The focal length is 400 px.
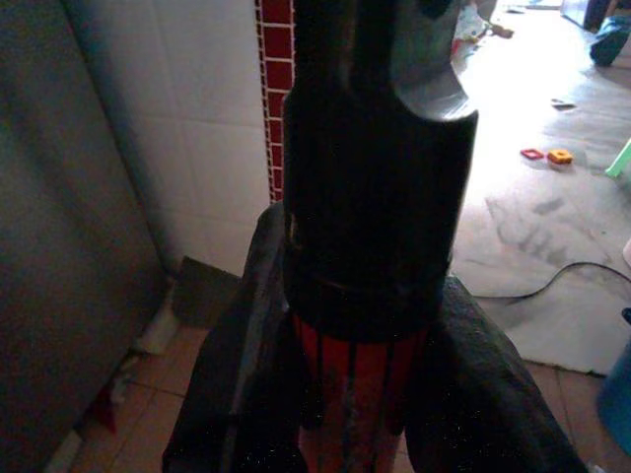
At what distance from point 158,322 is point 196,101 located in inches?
19.38

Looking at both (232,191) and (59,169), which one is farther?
(232,191)

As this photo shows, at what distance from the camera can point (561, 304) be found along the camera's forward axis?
1.040 metres

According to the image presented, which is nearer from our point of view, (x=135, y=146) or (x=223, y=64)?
(x=223, y=64)

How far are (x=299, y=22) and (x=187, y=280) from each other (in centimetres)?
99.5

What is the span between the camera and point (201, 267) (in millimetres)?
1004

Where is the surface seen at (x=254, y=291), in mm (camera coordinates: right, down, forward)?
(-11, 10, 68)

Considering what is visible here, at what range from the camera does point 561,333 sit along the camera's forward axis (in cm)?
97.0

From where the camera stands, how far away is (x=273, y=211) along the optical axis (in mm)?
92

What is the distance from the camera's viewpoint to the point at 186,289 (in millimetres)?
975

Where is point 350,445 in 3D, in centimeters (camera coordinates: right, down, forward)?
(0.6, 3.8, 7.3)

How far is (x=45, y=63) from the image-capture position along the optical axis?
1.996ft

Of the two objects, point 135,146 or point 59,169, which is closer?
point 59,169

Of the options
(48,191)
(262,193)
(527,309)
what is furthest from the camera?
(527,309)

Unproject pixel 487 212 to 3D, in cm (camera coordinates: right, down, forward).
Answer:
(56.9, -7.1, 136.4)

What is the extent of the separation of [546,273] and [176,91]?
1048mm

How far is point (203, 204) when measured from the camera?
89.6 centimetres

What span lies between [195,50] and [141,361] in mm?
655

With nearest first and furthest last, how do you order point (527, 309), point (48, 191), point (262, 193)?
point (48, 191) < point (262, 193) < point (527, 309)

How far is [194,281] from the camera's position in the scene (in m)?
0.987

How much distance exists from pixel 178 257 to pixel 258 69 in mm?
547

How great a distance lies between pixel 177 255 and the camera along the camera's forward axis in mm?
1022
